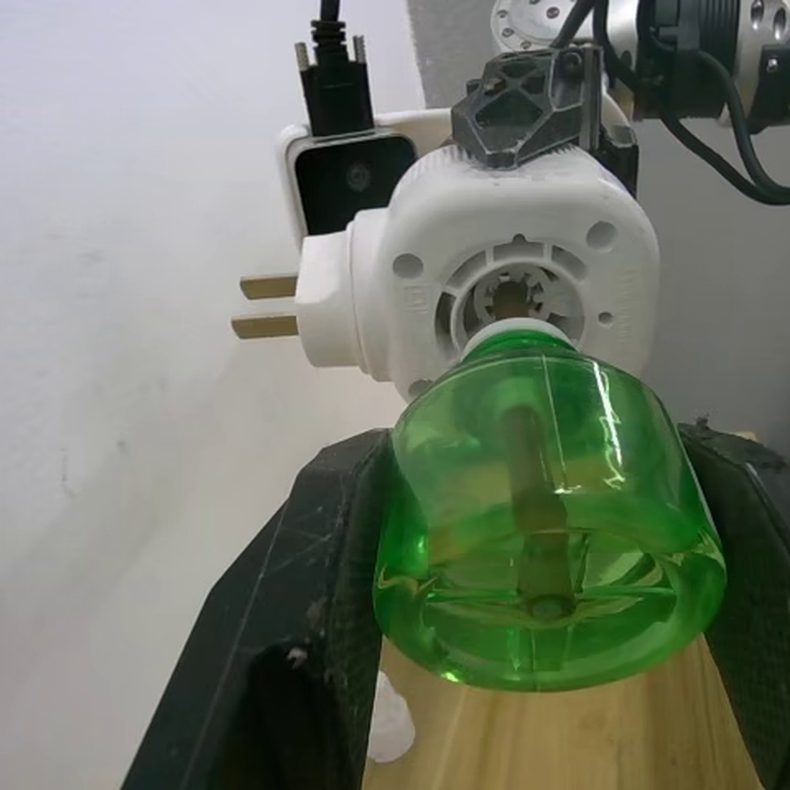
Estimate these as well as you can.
The estimated width of the small green bottle located at (552, 552) is 3.9 cm.
